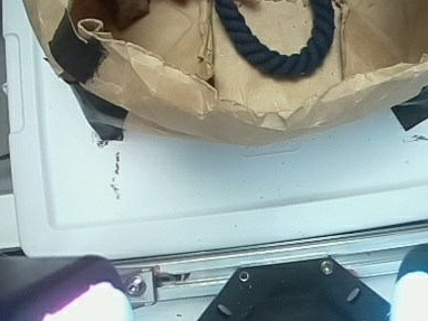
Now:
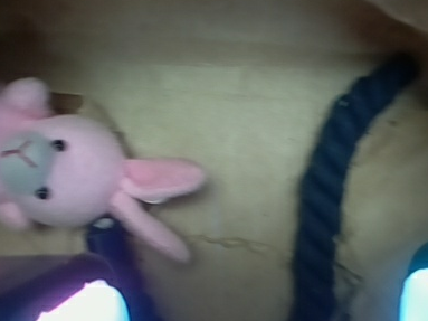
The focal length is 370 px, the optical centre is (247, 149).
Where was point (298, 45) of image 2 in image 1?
out of view
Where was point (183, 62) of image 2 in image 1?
out of view
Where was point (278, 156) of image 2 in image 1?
out of view
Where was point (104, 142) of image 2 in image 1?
out of view
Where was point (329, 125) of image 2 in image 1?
out of view
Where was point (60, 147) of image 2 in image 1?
out of view
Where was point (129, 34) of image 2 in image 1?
out of view
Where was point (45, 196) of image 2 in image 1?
out of view
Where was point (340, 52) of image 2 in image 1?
out of view
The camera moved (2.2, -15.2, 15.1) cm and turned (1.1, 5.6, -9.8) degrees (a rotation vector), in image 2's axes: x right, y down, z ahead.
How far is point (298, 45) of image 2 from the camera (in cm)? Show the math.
Same point in image 1: out of view, so can't triangulate
Estimated depth ≈ 14.9 cm
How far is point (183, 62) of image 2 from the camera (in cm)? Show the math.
Same point in image 1: out of view, so can't triangulate
Estimated depth ≈ 14.9 cm
